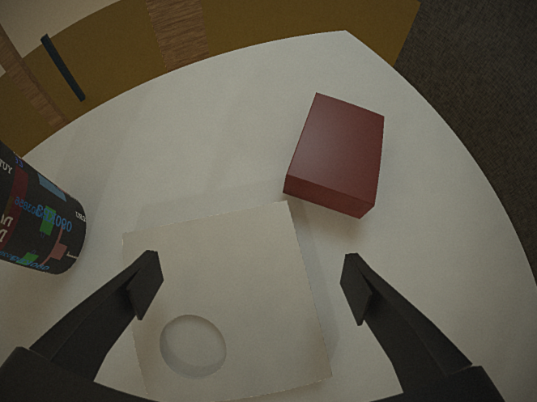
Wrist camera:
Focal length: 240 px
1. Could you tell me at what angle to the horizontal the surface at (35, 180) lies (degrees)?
90
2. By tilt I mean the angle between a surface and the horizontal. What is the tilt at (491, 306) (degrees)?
0
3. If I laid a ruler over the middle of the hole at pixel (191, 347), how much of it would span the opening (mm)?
44
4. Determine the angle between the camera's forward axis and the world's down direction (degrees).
23
